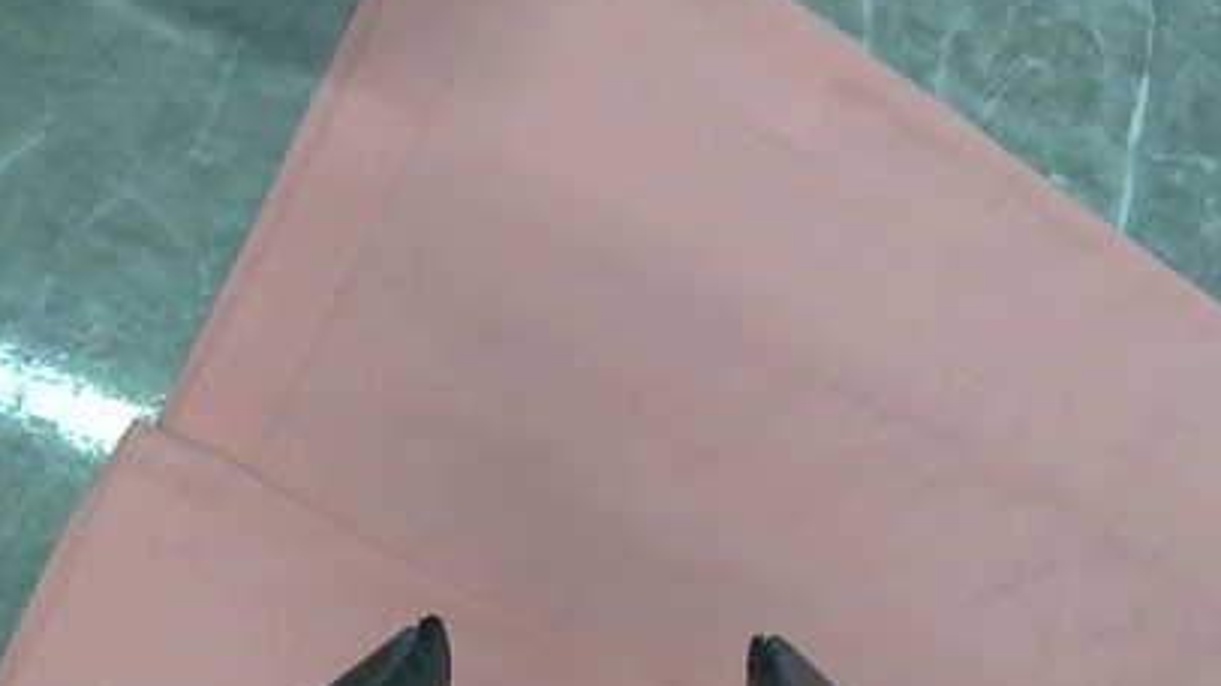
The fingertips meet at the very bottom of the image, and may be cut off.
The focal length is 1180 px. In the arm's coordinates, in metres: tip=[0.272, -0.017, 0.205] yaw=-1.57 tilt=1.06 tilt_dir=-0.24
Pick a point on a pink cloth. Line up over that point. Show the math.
Pink cloth: pixel (642, 338)
Where the gripper would land: (345, 662)
Gap right in the image ≈ 0.086 m
Gap up in the image ≈ 0.102 m
Image right, in the arm's axes = (cos(yaw), sin(yaw)) = (cos(-1.57), sin(-1.57)) = (0.001, -1.000)
Image up, in the arm's axes = (-sin(yaw), cos(yaw)) = (1.000, 0.001)
Move = gap right × image right + gap up × image up = 0.086 × (0.001, -1.000) + 0.102 × (1.000, 0.001) = (0.102, -0.086) m
Goal = tip + move = (0.272, -0.017) + (0.102, -0.086) = (0.374, -0.103) m
Distance to move = √(0.102² + (-0.086)²) = 0.133 m
Already lined up (within 0.02 m)? 0.133 ≥ 0.02, so no
